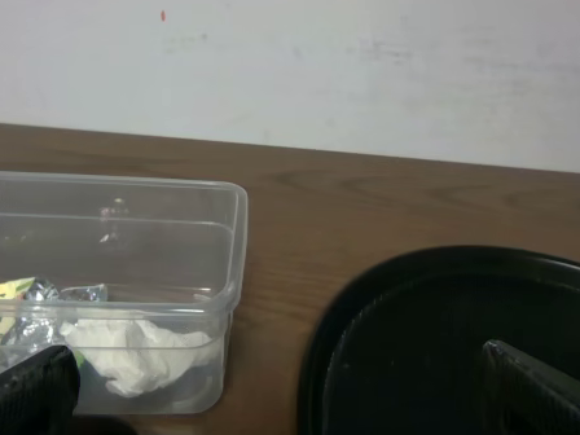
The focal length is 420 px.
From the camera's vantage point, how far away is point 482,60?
54.6cm

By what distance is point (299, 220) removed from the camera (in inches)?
18.08

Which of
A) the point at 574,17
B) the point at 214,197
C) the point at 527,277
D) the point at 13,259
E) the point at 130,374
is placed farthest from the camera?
the point at 574,17

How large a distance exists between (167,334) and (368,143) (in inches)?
18.12

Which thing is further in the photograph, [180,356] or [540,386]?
[180,356]

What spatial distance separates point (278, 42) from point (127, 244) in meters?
0.352

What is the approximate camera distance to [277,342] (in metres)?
0.313

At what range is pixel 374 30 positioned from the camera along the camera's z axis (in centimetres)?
53.5

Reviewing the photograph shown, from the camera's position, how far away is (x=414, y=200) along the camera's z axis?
519 millimetres

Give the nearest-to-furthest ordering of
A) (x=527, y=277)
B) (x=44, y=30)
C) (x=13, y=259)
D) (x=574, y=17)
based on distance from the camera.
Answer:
(x=13, y=259)
(x=527, y=277)
(x=574, y=17)
(x=44, y=30)

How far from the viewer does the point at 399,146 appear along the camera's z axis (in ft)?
2.015

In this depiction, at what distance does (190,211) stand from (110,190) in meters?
0.060

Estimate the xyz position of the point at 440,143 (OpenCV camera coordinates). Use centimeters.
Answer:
(21.5, -10.7, 60.7)

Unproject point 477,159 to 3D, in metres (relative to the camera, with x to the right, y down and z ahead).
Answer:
(0.271, -0.084, 0.617)

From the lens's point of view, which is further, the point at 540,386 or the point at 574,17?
the point at 574,17

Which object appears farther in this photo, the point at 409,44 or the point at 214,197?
the point at 409,44

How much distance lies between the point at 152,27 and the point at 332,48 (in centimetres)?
23.9

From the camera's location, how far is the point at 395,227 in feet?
1.522

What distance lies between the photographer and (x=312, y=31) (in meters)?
0.540

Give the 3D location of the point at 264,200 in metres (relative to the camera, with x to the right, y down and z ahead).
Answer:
(-0.030, -0.020, 0.492)

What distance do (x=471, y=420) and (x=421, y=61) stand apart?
441 mm

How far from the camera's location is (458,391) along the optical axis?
11.11 inches

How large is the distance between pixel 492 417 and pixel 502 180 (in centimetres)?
55.9
